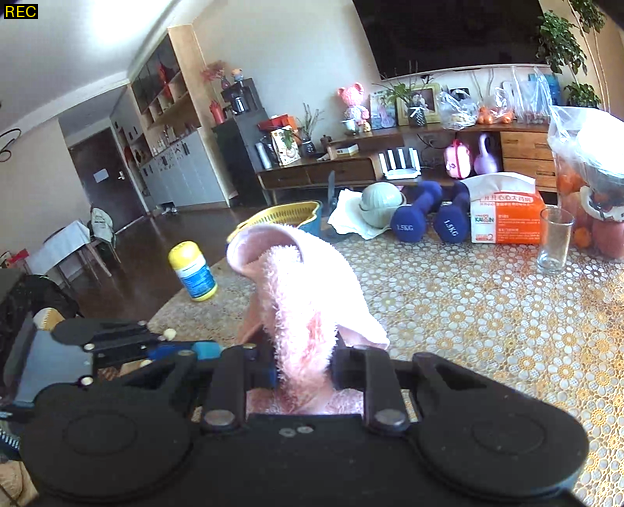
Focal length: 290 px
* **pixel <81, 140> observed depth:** 368.6 cm
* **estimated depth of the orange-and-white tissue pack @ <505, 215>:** 35.7 cm
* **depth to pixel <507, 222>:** 36.1 cm
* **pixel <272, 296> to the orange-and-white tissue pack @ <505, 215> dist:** 40.5 cm
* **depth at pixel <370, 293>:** 40.5 cm
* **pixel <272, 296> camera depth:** 11.7 cm
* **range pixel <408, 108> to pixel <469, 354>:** 173.6 cm
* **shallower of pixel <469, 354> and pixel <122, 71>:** pixel <469, 354>
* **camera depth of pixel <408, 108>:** 154.0 cm
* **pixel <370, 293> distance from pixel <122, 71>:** 479.8 cm
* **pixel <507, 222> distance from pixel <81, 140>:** 589.1 cm
